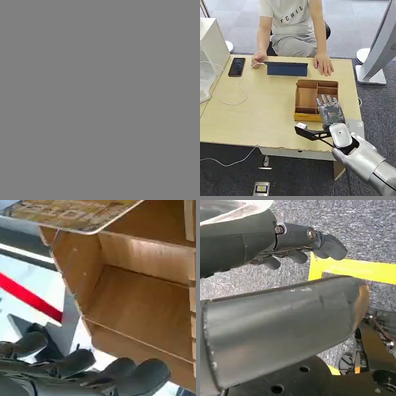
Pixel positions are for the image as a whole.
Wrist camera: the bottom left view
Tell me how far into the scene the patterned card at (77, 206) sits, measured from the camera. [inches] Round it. about 5 inches
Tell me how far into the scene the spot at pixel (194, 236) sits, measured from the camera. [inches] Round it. about 6 inches
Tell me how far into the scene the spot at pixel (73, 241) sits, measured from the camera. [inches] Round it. about 9 inches
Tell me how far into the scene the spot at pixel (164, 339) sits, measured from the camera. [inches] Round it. about 9 inches
